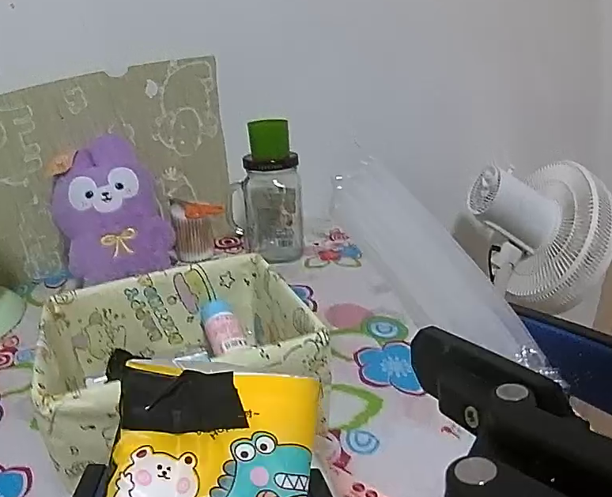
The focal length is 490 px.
camera range to the spot at pixel [451, 341]:
12.0cm.
depth reading for the spot at pixel [279, 226]:
64.2cm.
sensor-to-spot at pixel [413, 452] distance:
34.1cm.
the spot at pixel [25, 224] observed depth:
62.0cm.
which farther the spot at pixel [258, 319] or the spot at pixel [340, 463]:
The spot at pixel [258, 319].
depth at the spot at pixel [231, 329]:
39.8cm.
